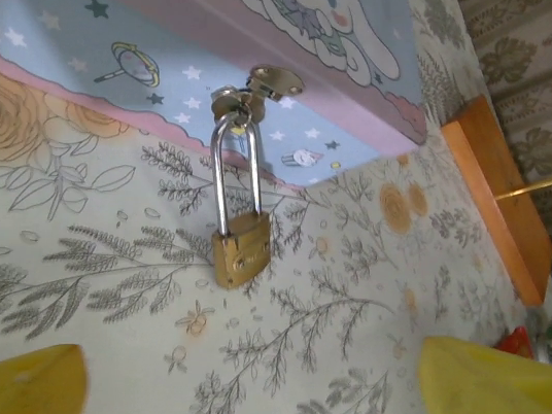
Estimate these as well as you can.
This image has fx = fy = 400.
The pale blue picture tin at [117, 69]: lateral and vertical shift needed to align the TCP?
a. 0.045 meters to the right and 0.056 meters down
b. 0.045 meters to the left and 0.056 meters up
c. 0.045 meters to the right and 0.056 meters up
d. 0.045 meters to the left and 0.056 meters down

b

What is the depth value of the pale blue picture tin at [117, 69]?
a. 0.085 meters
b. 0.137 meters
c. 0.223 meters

b

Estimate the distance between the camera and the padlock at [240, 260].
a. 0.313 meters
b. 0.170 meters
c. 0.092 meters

b

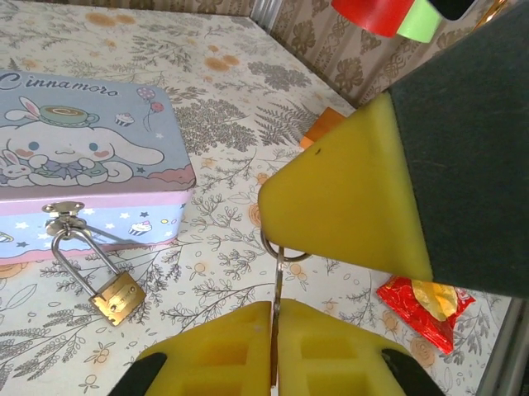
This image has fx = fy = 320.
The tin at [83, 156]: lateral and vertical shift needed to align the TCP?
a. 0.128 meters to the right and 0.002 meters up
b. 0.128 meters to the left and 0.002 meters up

b

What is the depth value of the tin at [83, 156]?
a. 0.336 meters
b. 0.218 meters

b

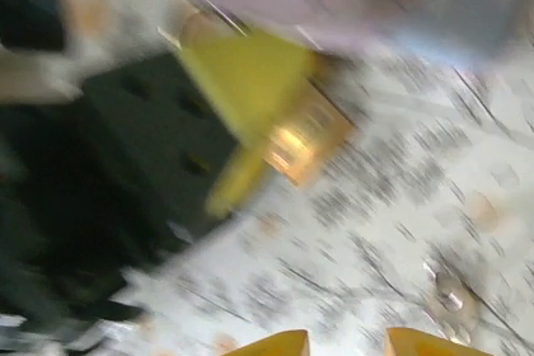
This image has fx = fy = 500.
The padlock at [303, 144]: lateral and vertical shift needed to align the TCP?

0.013 meters to the left and 0.008 meters up

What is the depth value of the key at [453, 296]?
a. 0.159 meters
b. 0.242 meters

a

